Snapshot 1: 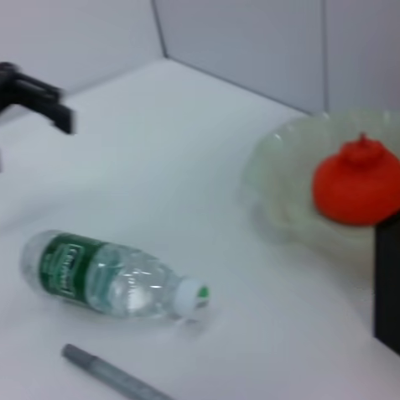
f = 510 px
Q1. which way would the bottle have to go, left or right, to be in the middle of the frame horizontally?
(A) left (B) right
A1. B

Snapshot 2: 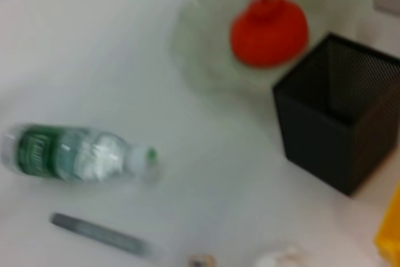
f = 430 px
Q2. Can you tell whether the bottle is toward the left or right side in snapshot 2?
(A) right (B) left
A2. B

